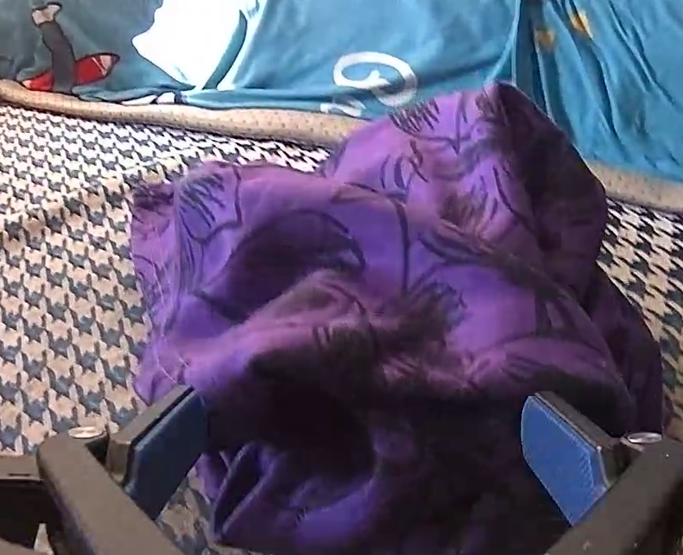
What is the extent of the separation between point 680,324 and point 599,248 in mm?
109

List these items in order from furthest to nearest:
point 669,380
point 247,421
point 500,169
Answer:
point 669,380, point 500,169, point 247,421

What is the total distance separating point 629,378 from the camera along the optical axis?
0.26 metres

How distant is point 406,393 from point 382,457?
0.83 inches

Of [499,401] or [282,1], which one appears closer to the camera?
[499,401]

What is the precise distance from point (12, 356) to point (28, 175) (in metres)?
0.23

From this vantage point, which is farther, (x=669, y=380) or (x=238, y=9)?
(x=238, y=9)

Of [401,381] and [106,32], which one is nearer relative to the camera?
[401,381]

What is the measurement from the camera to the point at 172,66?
0.61 meters

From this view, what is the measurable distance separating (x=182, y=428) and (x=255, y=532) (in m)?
0.10

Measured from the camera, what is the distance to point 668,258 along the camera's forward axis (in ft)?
1.26

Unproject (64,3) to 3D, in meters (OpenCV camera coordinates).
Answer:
(-0.316, -0.305, 0.633)

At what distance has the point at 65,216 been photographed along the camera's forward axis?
1.511 ft

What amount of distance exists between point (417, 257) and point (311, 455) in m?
0.08

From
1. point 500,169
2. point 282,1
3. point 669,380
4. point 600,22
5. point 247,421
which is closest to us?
point 247,421

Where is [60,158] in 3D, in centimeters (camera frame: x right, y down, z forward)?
(-25.6, -10.6, 54.0)

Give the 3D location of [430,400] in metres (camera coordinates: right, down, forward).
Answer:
(0.027, 0.038, 0.195)

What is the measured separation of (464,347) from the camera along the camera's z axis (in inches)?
8.35

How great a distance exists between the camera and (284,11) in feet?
1.76

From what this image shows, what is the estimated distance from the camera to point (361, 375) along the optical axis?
0.20 meters

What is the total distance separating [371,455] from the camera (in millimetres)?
194

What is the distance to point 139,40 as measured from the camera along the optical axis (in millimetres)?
613

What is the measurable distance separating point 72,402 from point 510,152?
0.26m
